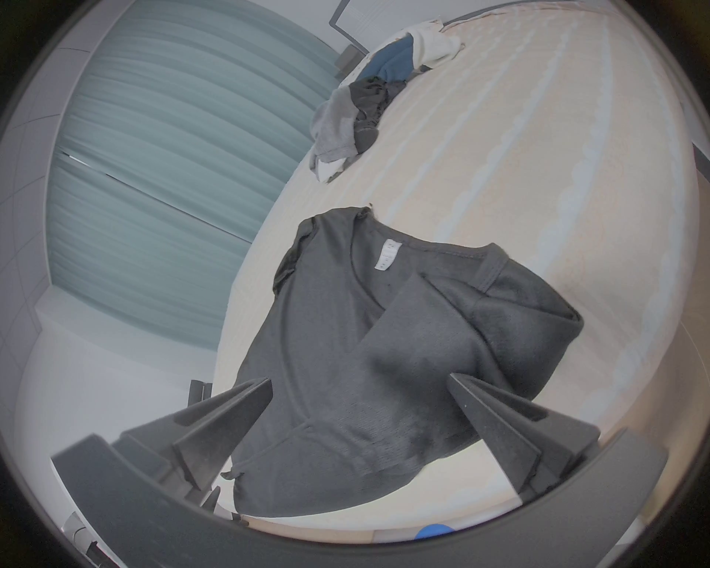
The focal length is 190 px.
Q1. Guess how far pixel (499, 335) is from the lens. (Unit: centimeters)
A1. approx. 8.8 centimeters

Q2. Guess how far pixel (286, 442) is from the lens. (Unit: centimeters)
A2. approx. 18.7 centimeters

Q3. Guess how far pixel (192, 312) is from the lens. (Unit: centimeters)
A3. approx. 173.6 centimeters

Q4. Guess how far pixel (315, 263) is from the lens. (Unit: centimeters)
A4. approx. 29.9 centimeters

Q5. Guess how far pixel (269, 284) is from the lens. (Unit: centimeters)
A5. approx. 48.1 centimeters

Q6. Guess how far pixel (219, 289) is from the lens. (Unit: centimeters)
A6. approx. 170.7 centimeters

